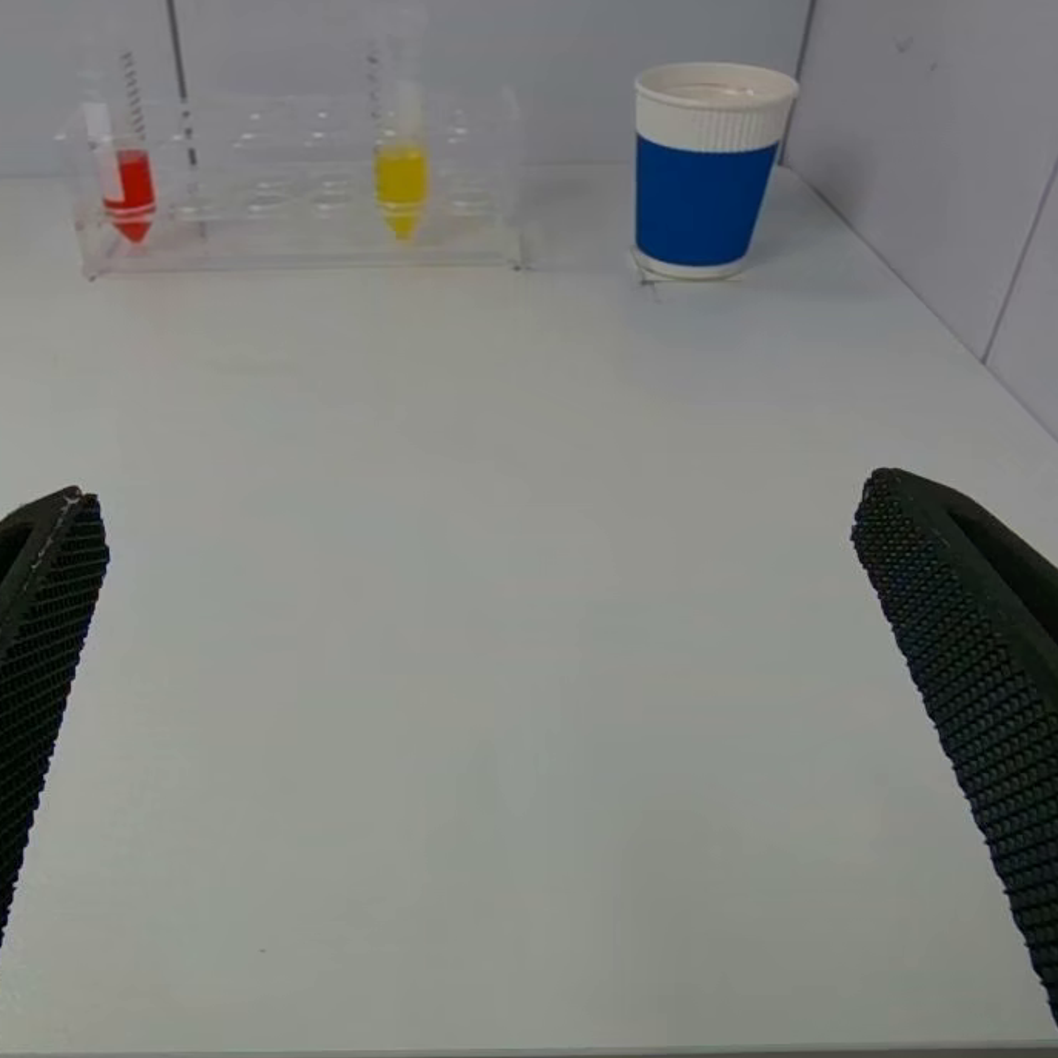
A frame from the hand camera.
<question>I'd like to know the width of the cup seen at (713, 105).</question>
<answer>Approximately 0.063 meters.</answer>
